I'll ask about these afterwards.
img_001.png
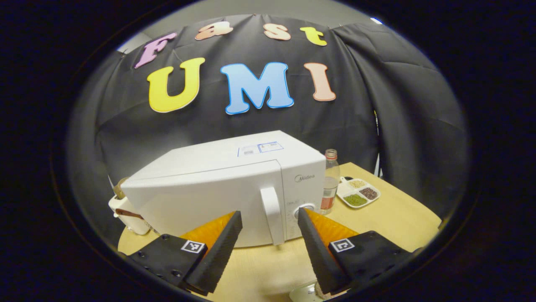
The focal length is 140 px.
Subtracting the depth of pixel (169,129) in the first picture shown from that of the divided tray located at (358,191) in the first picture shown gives -6.1 inches.
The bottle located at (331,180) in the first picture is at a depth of 12.5 inches.
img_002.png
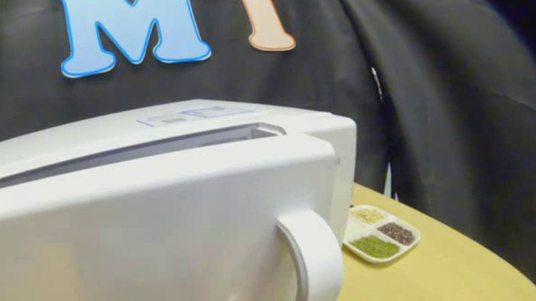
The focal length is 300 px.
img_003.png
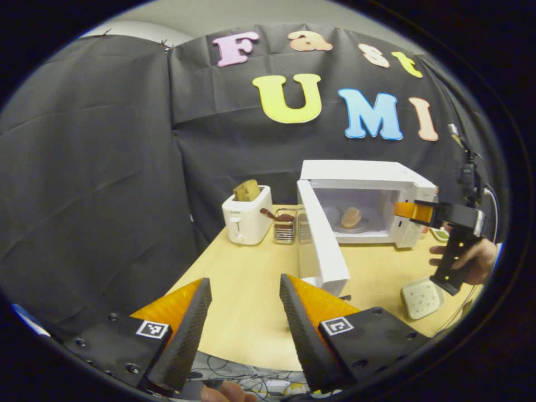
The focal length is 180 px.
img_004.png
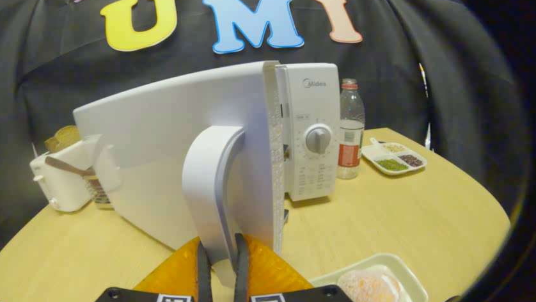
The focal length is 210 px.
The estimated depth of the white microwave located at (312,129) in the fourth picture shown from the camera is 12.2 inches.
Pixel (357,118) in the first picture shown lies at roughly 30.9 inches from the camera.
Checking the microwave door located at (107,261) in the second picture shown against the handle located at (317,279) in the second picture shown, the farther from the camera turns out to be the handle.
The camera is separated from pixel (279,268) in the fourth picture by 3.7 inches.
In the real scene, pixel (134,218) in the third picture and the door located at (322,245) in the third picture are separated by 30.8 inches, point to point.
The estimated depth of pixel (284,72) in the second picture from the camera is 36.4 inches.
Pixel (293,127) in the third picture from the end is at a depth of 8.0 inches.
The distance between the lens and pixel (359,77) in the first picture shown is 26.9 inches.
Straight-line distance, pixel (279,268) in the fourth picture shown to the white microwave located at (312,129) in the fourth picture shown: 9.8 inches.
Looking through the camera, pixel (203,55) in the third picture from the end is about 29.1 inches away.
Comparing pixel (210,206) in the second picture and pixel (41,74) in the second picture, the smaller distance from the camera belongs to pixel (210,206) in the second picture.
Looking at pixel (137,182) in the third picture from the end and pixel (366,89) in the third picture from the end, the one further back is pixel (366,89) in the third picture from the end.
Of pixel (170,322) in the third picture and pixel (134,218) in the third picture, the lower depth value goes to pixel (170,322) in the third picture.
